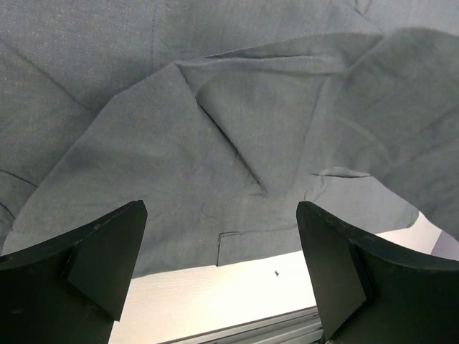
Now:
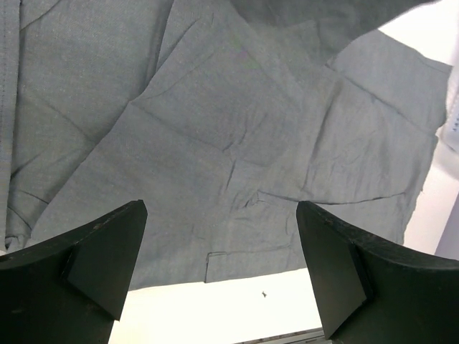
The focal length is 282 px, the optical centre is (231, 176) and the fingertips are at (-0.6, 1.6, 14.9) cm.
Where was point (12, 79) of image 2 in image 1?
out of view
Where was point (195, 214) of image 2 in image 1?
[205, 190]
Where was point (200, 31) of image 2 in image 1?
out of view
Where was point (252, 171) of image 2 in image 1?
[266, 145]
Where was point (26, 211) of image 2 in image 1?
[2, 192]
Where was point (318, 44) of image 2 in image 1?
out of view
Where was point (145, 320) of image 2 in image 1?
[153, 307]
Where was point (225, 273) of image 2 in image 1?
[238, 255]
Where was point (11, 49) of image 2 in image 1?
out of view
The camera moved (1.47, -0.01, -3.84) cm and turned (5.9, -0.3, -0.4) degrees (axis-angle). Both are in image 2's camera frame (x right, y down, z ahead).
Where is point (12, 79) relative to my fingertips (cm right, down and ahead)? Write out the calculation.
Match in image 1: out of view, so can't triangulate
Depth: about 17.5 cm
Right of the camera: about -13.8 cm
Down from the camera: about -6.1 cm
From the fingertips = (right, down, depth) - fingertips = (-13.8, -6.1, 17.5) - (-0.6, 1.6, 14.9) = (-13.2, -7.7, 2.6) cm
Between the fingers? no
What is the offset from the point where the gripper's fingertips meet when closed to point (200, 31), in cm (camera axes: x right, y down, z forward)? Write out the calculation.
Match in image 1: out of view, so can't triangulate
Depth: about 23.9 cm
Right of the camera = (x - centre x) * depth / focal length = (200 - 231) * 23.9 / 282 = -2.6 cm
Down from the camera = (y - centre y) * depth / focal length = (31 - 176) * 23.9 / 282 = -12.3 cm
From the fingertips = (right, down, depth) - fingertips = (-2.6, -12.3, 23.9) - (-0.6, 1.6, 14.9) = (-2.0, -13.9, 9.0) cm
Between the fingers? no
